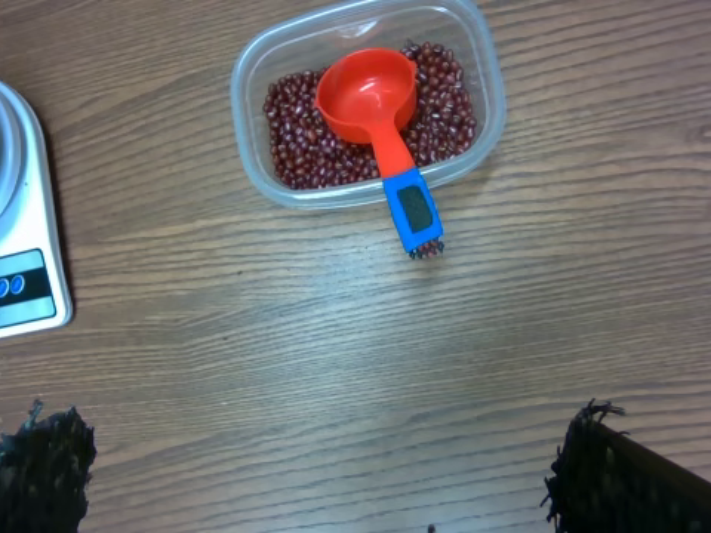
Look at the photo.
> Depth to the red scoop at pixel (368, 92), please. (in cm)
33.2 centimeters
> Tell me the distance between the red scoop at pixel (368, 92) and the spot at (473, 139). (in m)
0.081 meters
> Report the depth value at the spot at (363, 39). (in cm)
31.0 centimeters
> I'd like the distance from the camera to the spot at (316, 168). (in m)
0.325 meters
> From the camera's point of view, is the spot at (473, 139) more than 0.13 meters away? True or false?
true
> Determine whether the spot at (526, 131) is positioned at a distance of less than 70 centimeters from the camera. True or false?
true
